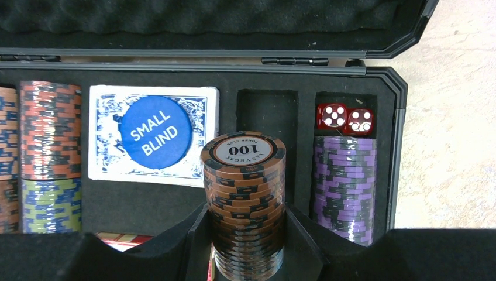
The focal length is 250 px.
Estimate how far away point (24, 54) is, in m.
0.18
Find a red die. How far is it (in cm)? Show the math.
Pixel: (331, 111)
Edges: (316, 116), (346, 116)
Size in pixels = 346 − 316 = 30 px
True size ≈ 2.0 cm
Depth = focal length × true size ÷ size in pixels = 250 × 2.0 ÷ 30 = 16.7 cm
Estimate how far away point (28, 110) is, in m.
0.17
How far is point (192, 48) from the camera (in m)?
0.17
